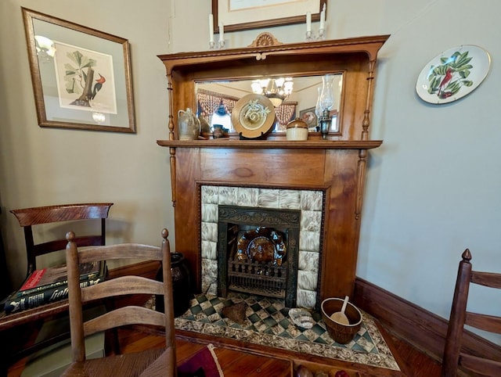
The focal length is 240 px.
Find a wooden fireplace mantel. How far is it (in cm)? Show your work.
Location: (279, 152)
Edge pixels: (210, 52), (354, 284)
Apparent size = sqrt((354 - 210)^2 + (284 - 52)^2) = 273 px
Actual size: about 186.7 cm
Distance from the camera = focal length * actual size / apparent size = 240 * 186.7 / 273 = 164.1 cm
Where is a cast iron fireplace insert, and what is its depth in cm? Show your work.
Location: (255, 269)
Edge pixels: (243, 206), (286, 306)
Apparent size = sqrt((286 - 243)^2 + (306 - 206)^2) = 109 px
Actual size: about 79.9 cm
Distance from the camera = focal length * actual size / apparent size = 240 * 79.9 / 109 = 175.9 cm
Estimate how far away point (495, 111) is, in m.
1.241
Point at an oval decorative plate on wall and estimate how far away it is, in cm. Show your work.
Location: (453, 74)
Edge pixels: (418, 95), (488, 53)
Apparent size = sqrt((488 - 418)^2 + (95 - 53)^2) = 82 px
Actual size: about 44.9 cm
Distance from the camera = focal length * actual size / apparent size = 240 * 44.9 / 82 = 131.4 cm
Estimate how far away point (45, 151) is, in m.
1.587
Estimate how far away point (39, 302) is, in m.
1.190
